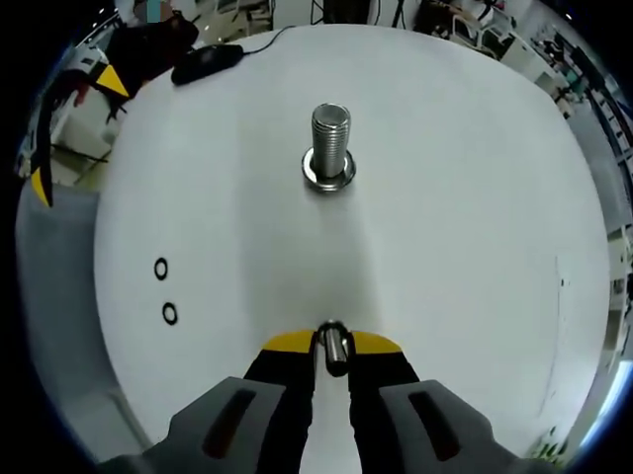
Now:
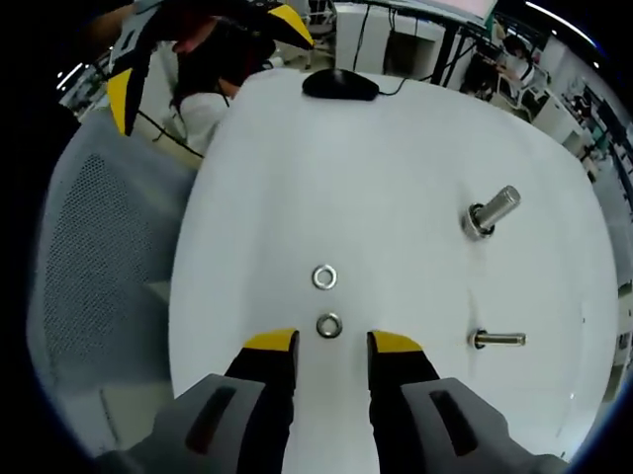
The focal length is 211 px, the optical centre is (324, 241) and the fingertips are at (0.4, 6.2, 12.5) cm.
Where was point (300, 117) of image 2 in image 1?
[169, 111]
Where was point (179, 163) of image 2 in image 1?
[90, 196]
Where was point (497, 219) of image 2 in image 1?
[338, 161]
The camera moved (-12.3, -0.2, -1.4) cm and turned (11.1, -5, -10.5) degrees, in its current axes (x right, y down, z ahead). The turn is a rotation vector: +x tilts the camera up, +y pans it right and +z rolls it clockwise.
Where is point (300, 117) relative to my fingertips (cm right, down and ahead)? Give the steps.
Same point in image 1: (169, 111)
Lens distortion: too large to triangulate
Depth by eye ≈ 22.9 cm
Right of the camera ≈ -3.0 cm
Down from the camera ≈ -15.6 cm
Offset = (right, down, depth) - fingertips = (-3.0, -15.6, 22.9) - (0.4, 6.2, 12.5) = (-3.4, -21.8, 10.4) cm
Between the fingers? no
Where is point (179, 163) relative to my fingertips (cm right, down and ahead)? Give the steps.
Same point in image 1: (90, 196)
Lens distortion: too large to triangulate
Depth by eye ≈ 18.9 cm
Right of the camera ≈ -16.7 cm
Down from the camera ≈ -9.0 cm
Offset = (right, down, depth) - fingertips = (-16.7, -9.0, 18.9) - (0.4, 6.2, 12.5) = (-17.1, -15.2, 6.4) cm
Between the fingers? no
